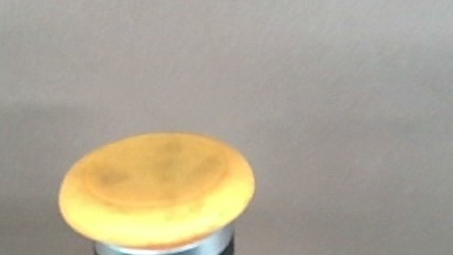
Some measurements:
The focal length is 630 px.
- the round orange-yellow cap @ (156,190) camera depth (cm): 12
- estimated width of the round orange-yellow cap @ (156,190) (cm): 4
